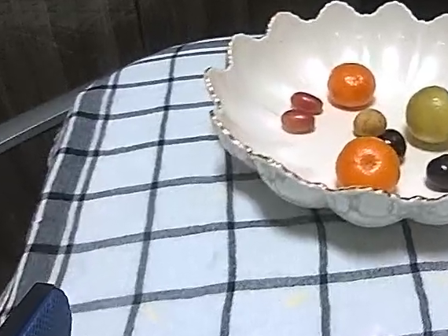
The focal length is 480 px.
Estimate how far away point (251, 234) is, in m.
0.34
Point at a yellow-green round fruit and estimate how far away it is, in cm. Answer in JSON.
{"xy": [433, 120], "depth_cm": 37.1}
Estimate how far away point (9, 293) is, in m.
0.29
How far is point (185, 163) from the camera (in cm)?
40.0
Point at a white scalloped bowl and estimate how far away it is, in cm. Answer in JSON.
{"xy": [407, 53], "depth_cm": 46.9}
